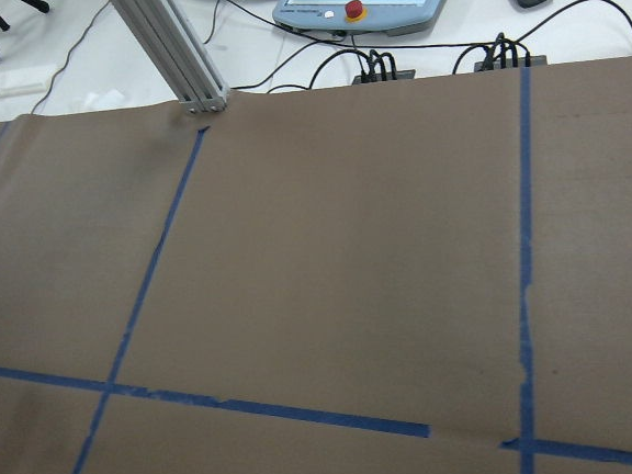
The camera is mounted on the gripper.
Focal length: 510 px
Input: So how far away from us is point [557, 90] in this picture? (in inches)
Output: About 21.3 in.
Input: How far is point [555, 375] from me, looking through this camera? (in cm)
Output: About 40.4 cm.
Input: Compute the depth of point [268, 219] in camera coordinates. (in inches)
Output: About 22.4 in.
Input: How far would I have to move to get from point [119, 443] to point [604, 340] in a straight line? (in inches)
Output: About 17.3 in.
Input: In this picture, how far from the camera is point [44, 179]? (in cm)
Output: About 73.0 cm.
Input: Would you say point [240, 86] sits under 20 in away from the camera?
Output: Nope.
